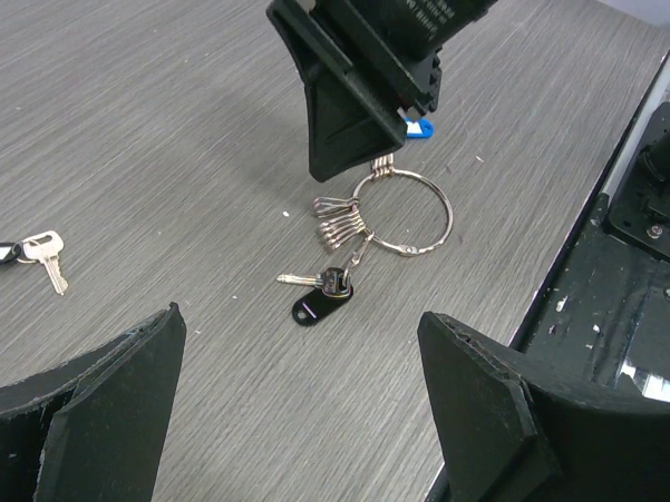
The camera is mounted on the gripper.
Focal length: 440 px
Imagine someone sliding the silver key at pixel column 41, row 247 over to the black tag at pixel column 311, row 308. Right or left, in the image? Right.
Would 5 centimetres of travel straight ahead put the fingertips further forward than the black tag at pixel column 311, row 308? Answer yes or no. No.
